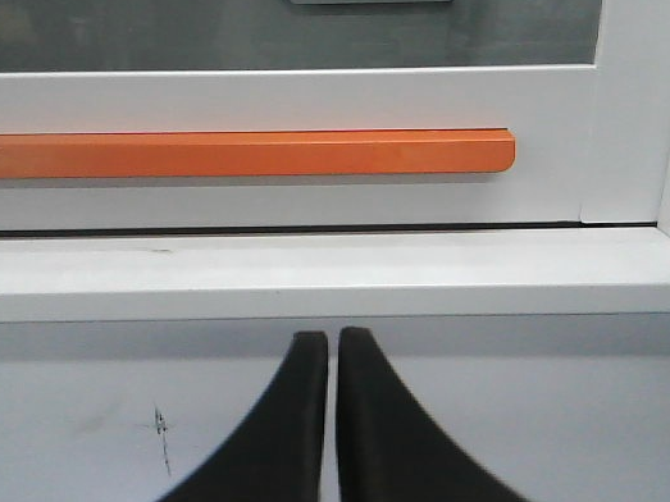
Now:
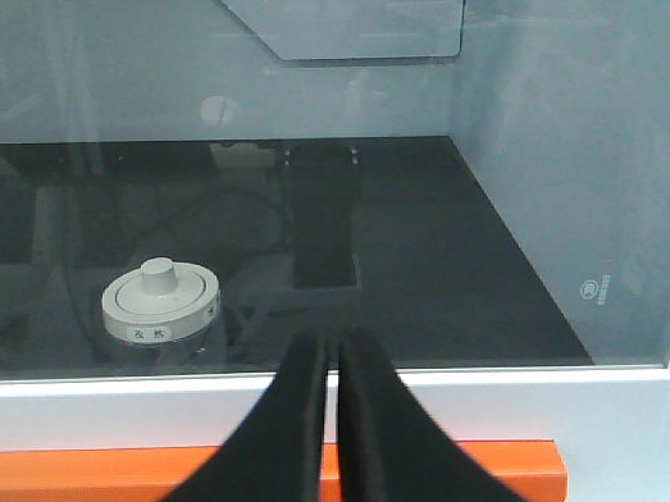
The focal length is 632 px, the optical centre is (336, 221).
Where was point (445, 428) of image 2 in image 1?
[421, 120]
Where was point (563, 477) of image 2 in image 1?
[511, 142]
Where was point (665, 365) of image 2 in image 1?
[591, 63]
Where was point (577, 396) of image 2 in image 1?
[523, 87]
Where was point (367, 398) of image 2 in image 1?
on the gripper
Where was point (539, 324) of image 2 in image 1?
hidden
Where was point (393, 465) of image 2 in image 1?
on the gripper
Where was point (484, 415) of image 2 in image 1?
[452, 107]
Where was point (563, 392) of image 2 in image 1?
[512, 83]
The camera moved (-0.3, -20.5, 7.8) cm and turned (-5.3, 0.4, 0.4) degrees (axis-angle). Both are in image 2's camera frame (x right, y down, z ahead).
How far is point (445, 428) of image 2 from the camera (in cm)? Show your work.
In image 1: (421, 120)
Lens distortion: small
Corrected for the turn = (421, 120) rotated by (5.3, -0.4, -0.4) degrees = (417, 58)
Disparity in y = 58 − 428 = -370 px
Pixels from centre = 58 − 221 = -163 px
Depth = (focal length × move down − pixels from centre × move ahead) / disparity = (632 × (-20.5) − (-163) × 7.8) / (-370) = (-12956 − (-1271.4)) / (-370) = -11684.6 / (-370) = 31.6 cm
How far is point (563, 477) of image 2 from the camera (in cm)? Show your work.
In image 1: (511, 142)
Lens distortion: small
Corrected for the turn = (511, 142) rotated by (5.3, -0.4, -0.4) degrees = (508, 81)
Disparity in y = 81 − 477 = -396 px
Pixels from centre = 81 − 221 = -140 px
Depth = (focal length × move down − pixels from centre × move ahead) / disparity = (632 × (-20.5) − (-140) × 7.8) / (-396) = (-12956 − (-1092)) / (-396) = -11864 / (-396) = 30.0 cm
